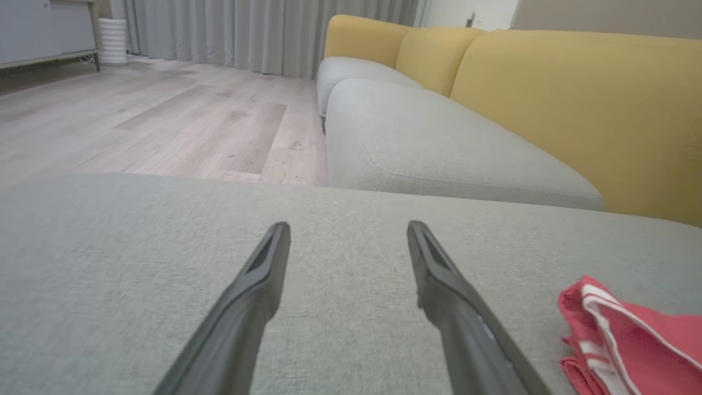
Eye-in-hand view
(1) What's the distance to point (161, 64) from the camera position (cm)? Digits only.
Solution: 284.8
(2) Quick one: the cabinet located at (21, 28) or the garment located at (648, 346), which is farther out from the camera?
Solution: cabinet
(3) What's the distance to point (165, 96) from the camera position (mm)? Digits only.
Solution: 1920
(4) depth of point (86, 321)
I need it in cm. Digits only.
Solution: 16.4
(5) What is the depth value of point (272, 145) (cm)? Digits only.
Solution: 146.5
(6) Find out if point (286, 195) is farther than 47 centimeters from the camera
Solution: no
